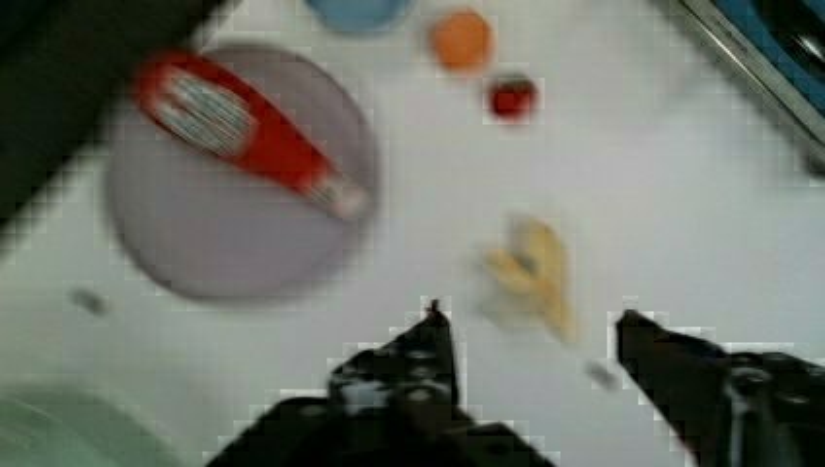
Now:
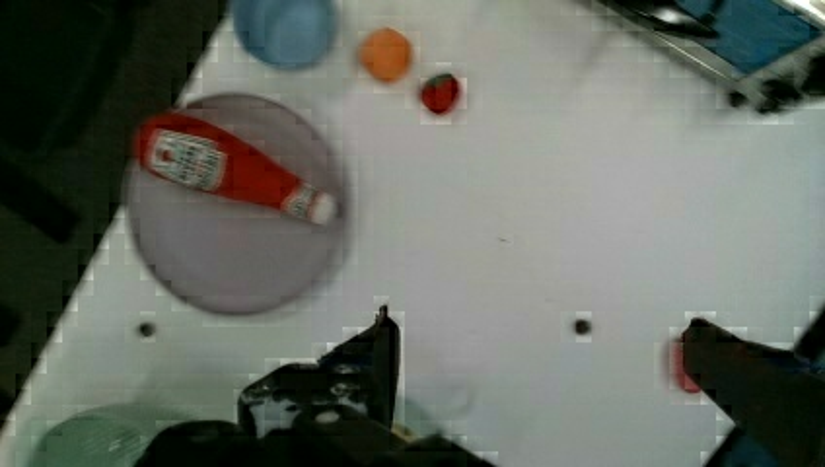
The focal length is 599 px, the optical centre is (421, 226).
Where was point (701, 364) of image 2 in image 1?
on the gripper
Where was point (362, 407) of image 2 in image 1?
on the gripper
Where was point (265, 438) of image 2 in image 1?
on the gripper
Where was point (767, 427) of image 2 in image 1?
on the gripper
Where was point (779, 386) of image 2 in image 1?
on the gripper
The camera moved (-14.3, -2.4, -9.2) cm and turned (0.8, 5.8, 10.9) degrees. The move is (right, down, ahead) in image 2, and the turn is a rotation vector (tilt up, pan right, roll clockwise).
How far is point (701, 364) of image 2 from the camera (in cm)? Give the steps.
Same point in image 1: it moves with the camera, so can't triangulate
Depth ≈ 15.7 cm
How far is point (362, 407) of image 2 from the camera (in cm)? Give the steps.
Same point in image 1: it moves with the camera, so can't triangulate
Depth ≈ 10.9 cm
